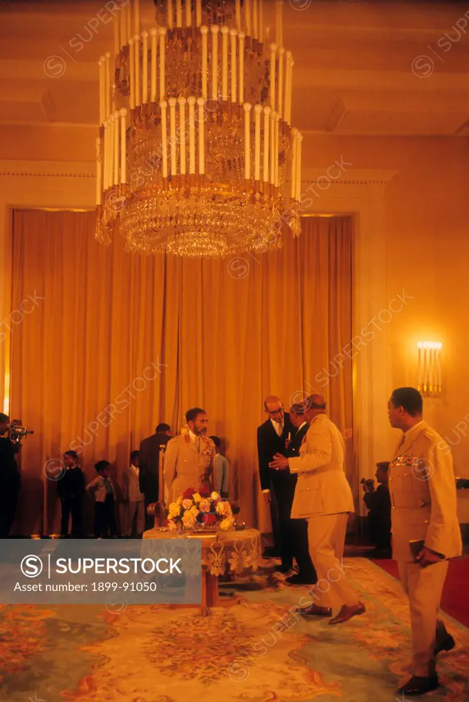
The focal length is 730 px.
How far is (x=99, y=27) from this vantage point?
724 cm

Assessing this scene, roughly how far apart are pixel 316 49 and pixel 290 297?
9.92ft

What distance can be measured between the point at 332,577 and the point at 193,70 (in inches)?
155

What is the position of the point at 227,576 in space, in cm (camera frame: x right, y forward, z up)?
(-7, 691, -213)

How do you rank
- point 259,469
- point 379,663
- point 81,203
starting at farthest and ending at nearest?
point 81,203
point 259,469
point 379,663

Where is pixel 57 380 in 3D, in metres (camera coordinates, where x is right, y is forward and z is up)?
(-2.23, 9.20, -0.37)

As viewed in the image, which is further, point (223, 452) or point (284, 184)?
point (223, 452)

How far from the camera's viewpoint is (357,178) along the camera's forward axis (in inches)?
370

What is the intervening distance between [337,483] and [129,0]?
166 inches

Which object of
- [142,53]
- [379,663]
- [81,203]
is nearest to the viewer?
[379,663]

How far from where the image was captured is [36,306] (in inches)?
364

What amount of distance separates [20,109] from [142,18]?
2.21 metres

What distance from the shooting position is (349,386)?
9.39m

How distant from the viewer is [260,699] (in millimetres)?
3992

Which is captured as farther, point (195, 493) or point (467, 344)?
point (467, 344)

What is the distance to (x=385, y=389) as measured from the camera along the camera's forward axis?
9.19 metres

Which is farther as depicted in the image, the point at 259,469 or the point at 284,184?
the point at 259,469

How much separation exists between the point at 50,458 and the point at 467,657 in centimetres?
585

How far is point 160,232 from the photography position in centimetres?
573

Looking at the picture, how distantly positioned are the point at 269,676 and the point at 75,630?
167 cm

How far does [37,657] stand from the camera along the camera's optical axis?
186 inches

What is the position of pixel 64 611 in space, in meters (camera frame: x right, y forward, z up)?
(-1.37, 5.89, -2.09)

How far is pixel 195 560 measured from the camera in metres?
5.57
